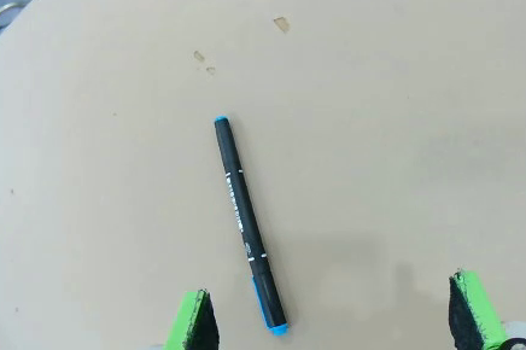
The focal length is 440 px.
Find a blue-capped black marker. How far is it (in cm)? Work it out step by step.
Position in the image: (268, 296)
Endpoints: (216, 118), (279, 335)
Apparent size = √((279 - 216)² + (335 - 118)²) = 226 px
Real size ≈ 13.1 cm
Depth = focal length · real size / apparent size = 440 · 13.1 / 226 = 25.5 cm
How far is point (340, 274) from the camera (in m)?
0.241
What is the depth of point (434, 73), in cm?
24.4
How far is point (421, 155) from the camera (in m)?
0.241
